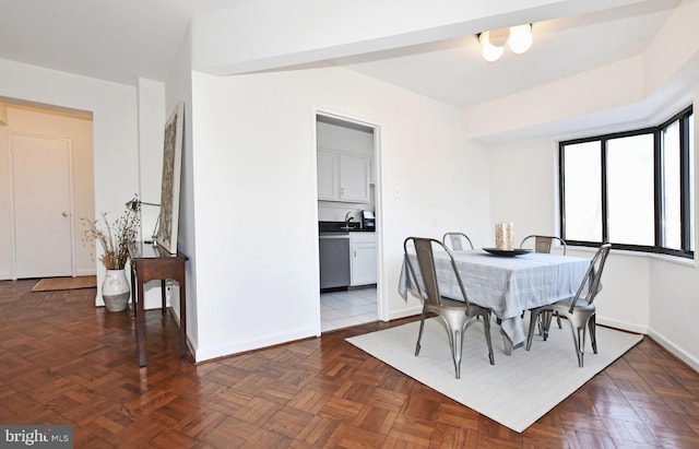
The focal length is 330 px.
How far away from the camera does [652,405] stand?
6.19ft

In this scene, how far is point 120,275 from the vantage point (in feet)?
12.4

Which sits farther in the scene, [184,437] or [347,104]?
[347,104]

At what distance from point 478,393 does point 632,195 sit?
2830 millimetres

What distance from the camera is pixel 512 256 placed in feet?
8.95

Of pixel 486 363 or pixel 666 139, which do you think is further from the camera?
pixel 666 139

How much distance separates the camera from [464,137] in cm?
432

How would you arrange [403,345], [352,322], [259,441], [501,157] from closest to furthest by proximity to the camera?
[259,441] → [403,345] → [352,322] → [501,157]

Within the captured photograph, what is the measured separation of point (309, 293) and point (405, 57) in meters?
2.28

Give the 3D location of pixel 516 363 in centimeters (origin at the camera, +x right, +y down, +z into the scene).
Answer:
(124, 103, 245)

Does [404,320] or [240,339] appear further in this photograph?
[404,320]

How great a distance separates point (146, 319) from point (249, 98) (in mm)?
2585

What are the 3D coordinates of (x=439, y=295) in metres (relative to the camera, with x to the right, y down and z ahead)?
(0.65, 0.51, 2.39)

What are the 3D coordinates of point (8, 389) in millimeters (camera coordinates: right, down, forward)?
(-2095, 1012, 2029)

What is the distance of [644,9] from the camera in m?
2.17

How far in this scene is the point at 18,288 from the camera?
4.76 m

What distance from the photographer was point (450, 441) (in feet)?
5.17

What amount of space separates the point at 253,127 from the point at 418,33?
1463 millimetres

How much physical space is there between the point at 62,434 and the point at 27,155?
5.74 metres

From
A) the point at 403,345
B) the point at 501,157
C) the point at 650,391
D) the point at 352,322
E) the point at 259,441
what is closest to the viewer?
the point at 259,441

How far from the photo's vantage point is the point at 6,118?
17.0 ft

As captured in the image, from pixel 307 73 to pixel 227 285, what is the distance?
1974mm

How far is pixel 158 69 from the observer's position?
11.3 ft
